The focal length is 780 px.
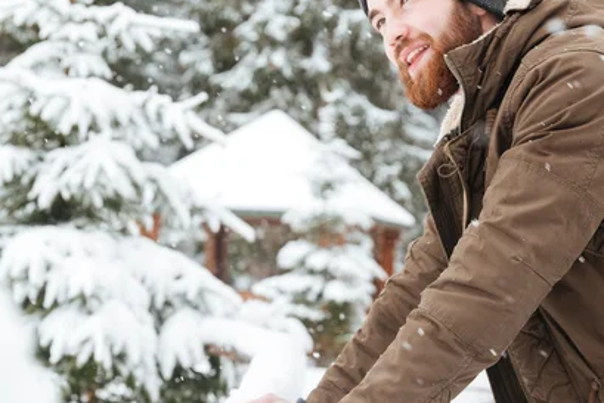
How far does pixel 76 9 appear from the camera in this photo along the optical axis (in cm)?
405

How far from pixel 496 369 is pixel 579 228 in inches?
29.3

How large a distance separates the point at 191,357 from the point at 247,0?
16.5m

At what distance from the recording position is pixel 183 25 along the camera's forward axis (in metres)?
4.08

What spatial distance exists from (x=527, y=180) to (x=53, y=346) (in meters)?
2.66

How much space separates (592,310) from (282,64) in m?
17.5

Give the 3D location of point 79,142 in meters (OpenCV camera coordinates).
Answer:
(-1.14, -0.30, 3.96)

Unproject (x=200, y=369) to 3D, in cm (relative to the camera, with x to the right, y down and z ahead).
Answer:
(-53, 87, 404)

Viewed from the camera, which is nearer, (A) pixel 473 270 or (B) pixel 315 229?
(A) pixel 473 270

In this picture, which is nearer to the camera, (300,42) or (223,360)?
(223,360)

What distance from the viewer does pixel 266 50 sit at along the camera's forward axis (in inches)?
739

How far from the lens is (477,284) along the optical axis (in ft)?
4.34

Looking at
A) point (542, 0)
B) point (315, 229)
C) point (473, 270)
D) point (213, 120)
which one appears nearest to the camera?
point (473, 270)

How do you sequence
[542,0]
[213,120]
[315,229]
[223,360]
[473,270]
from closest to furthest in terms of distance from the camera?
[473,270] < [542,0] < [223,360] < [315,229] < [213,120]

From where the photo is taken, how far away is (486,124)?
1697mm

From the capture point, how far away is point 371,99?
65.7 ft

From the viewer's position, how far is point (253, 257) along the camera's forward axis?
16680 mm

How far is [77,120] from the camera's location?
148 inches

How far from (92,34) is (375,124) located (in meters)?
15.1

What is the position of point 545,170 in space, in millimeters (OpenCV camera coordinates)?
(415, -53, 1356)

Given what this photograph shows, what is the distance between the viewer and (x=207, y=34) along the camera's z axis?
19862 mm

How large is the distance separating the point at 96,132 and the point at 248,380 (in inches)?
96.8
